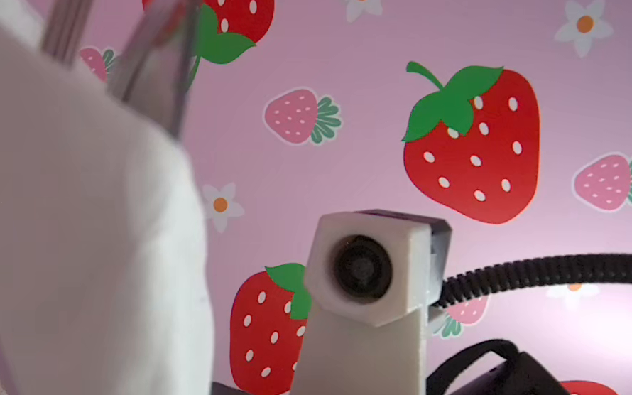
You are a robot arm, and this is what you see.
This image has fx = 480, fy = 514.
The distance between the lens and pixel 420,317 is 17.2cm.
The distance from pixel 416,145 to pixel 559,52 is 18.8cm.
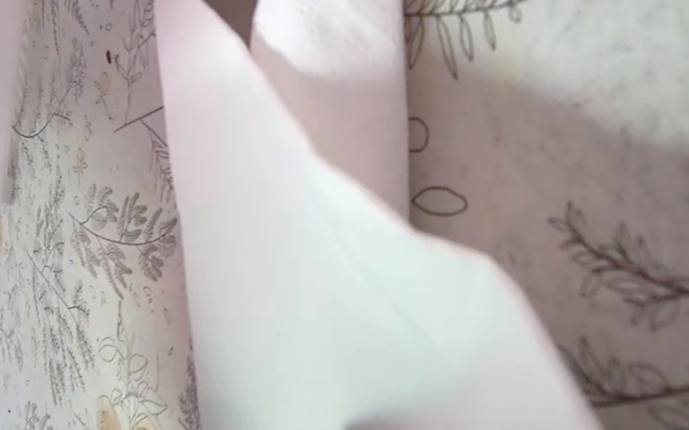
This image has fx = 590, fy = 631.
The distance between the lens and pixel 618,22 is 6.7cm.
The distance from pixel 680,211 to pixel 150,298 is 16.4cm.
